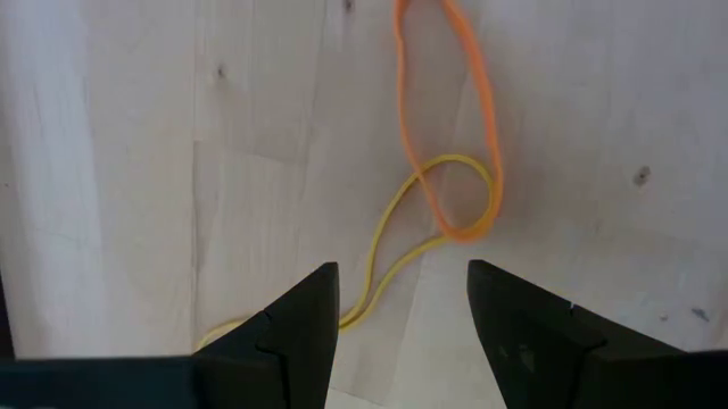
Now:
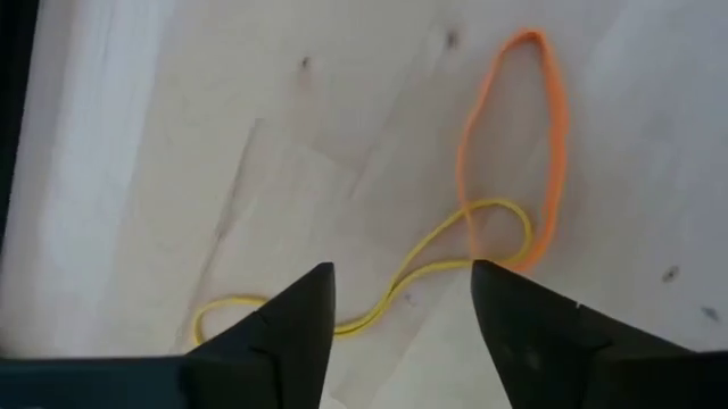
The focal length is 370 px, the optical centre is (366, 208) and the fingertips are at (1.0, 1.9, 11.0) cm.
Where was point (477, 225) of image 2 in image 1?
[434, 188]
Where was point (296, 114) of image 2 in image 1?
[228, 124]
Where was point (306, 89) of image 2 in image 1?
[228, 97]
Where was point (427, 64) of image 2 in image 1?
[334, 36]
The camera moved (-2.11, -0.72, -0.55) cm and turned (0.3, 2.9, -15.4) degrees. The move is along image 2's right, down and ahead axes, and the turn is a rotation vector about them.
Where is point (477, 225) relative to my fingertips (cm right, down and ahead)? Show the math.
Same point in image 1: (434, 188)
Lens distortion: small
Corrected for the turn = (434, 188) rotated by (-0.3, -2.9, 15.4) degrees = (418, 206)
Shift in x = 418 - 477 = -59 px
Pixels from centre = 418 - 366 = 52 px
Depth = (focal length × move right - pixels from centre × move ahead) / shift = (370 × (-2.11) - 52 × (-0.55)) / (-59) = (-780.7 - (-28.6)) / (-59) = -752.1 / (-59) = 12.7 cm
Right of the camera = (x - centre x) × depth / focal length = (477 - 366) × 12.7 / 370 = 3.8 cm
Down from the camera = (y - centre y) × depth / focal length = (225 - 208) × 12.7 / 370 = 0.6 cm
From the fingertips = (right, down, depth) - fingertips = (3.8, 0.6, 12.7) - (1.0, 1.9, 11.0) = (2.8, -1.3, 1.7) cm
Between the fingers? no
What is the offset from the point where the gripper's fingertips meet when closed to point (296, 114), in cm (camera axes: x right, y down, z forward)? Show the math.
Same point in image 1: (228, 124)
Lens distortion: small
Corrected for the turn = (228, 124) rotated by (-0.3, -2.9, 15.4) degrees = (234, 88)
Shift in x = 234 - 296 = -62 px
Pixels from centre = 234 - 366 = -132 px
Depth = (focal length × move right - pixels from centre × move ahead) / shift = (370 × (-2.11) - (-132) × (-0.55)) / (-62) = (-780.7 - 72.6) / (-62) = -853.3 / (-62) = 13.8 cm
Right of the camera = (x - centre x) × depth / focal length = (296 - 366) × 13.8 / 370 = -2.6 cm
Down from the camera = (y - centre y) × depth / focal length = (114 - 208) × 13.8 / 370 = -3.5 cm
From the fingertips = (right, down, depth) - fingertips = (-2.6, -3.5, 13.8) - (1.0, 1.9, 11.0) = (-3.6, -5.4, 2.8) cm
Between the fingers? no
